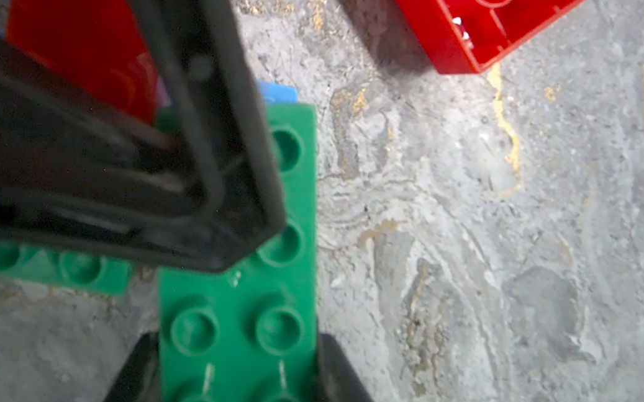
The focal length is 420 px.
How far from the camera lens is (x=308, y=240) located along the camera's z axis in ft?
0.276

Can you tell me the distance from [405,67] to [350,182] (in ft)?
0.118

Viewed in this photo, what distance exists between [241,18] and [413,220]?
77 millimetres

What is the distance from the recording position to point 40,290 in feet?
0.392

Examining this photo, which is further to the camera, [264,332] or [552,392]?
[552,392]

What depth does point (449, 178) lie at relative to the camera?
0.138 m

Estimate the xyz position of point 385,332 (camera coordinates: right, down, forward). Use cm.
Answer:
(1.8, 3.7, 14.6)

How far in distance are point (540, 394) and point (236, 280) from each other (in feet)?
0.406

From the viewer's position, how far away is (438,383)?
154 mm

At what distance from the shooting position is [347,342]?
14.4 cm

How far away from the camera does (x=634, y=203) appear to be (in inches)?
6.02

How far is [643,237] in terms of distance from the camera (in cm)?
15.6

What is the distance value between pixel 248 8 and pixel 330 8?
0.079 ft

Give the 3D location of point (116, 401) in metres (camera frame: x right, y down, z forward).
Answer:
(-0.033, 0.030, 0.067)

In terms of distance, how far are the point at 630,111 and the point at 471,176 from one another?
0.170 feet

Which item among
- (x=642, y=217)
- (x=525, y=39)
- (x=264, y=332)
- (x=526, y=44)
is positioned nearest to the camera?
(x=264, y=332)

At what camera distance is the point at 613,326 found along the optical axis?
0.162 m

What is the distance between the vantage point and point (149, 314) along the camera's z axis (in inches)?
5.04

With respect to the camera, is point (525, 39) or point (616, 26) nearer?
point (525, 39)

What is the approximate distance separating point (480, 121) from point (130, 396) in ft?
0.379

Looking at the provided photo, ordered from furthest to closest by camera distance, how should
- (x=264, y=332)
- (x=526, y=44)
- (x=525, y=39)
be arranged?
(x=526, y=44) > (x=525, y=39) > (x=264, y=332)

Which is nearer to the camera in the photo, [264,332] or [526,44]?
[264,332]

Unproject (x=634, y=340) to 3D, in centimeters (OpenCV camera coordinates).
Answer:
(9.7, 3.9, 16.5)
